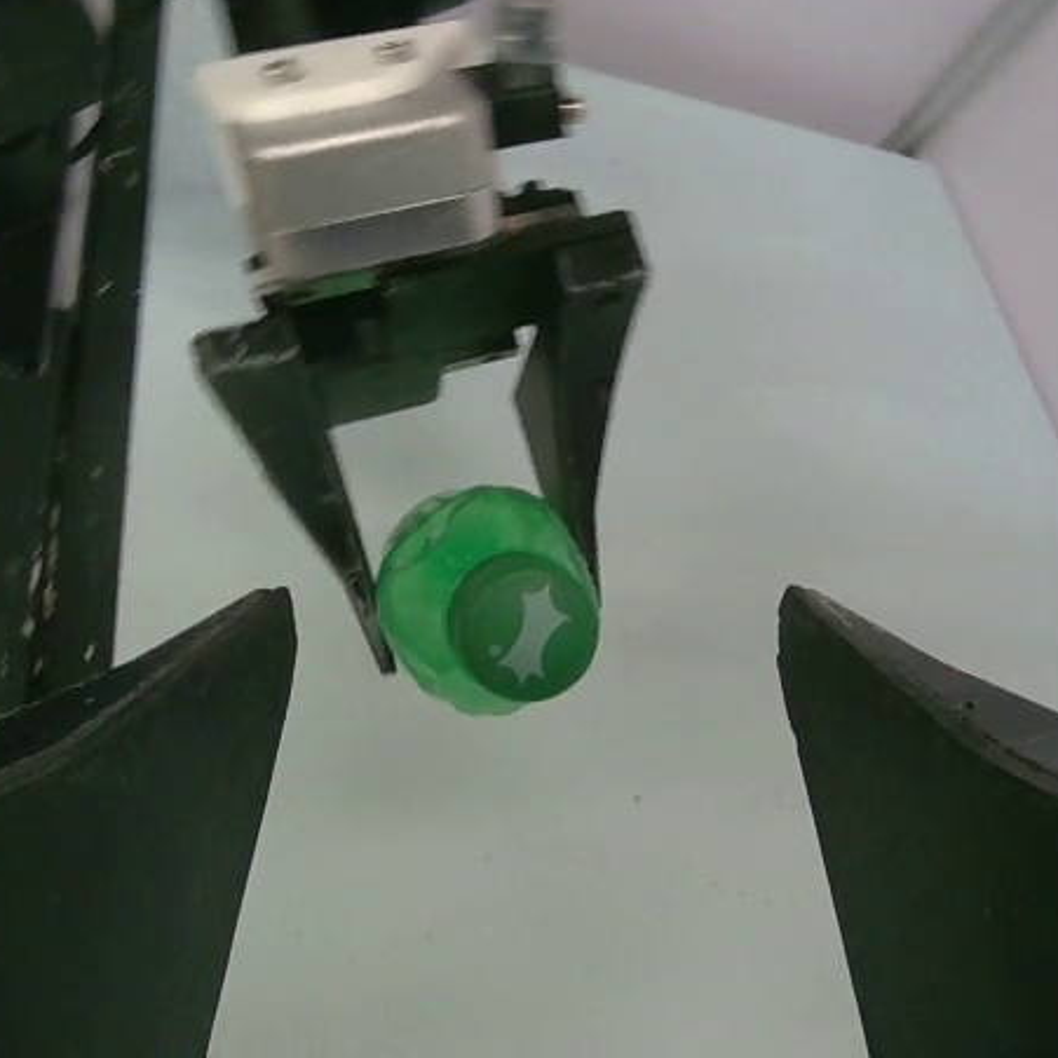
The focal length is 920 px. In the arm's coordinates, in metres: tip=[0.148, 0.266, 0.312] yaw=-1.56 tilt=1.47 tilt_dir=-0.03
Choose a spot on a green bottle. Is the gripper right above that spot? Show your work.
Green bottle: at (486, 587)
Going straight down, the gripper lands at: (268, 898)
Gap right in the image ≈ 0.003 m
Gap up in the image ≈ 0.020 m
Image right, in the arm's axes = (cos(yaw), sin(yaw)) = (cos(-1.56), sin(-1.56)) = (0.011, -1.000)
Image up, in the arm's axes = (-sin(yaw), cos(yaw)) = (1.000, 0.011)
Move = gap right * image right + gap up * image up = 0.003 * (0.011, -1.000) + 0.020 * (1.000, 0.011) = (0.020, -0.003) m
New position = tip + move = (0.148, 0.266) + (0.020, -0.003) = (0.168, 0.263) m
Distance to move = sqrt(0.020^2 + (-0.003)^2) = 0.02022 m
Lined up (within 0.02 m)? 0.02022 >= 0.02, so no
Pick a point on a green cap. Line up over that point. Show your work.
Green cap: at (521, 622)
Going straight down, the gripper lands at: (268, 898)
Gap right in the image ≈ 0.011 m
Gap up in the image ≈ 0.014 m
Image right, in the arm's axes = (cos(yaw), sin(yaw)) = (cos(-1.56), sin(-1.56)) = (0.011, -1.000)
Image up, in the arm's axes = (-sin(yaw), cos(yaw)) = (1.000, 0.011)
Move = gap right * image right + gap up * image up = 0.011 * (0.011, -1.000) + 0.014 * (1.000, 0.011) = (0.014, -0.011) m
New position = tip + move = (0.148, 0.266) + (0.014, -0.011) = (0.162, 0.255) m
Distance to move = sqrt(0.014^2 + (-0.011)^2) = 0.018 m
Lined up to begin with (within 0.02 m)? 0.018 < 0.02, so yes
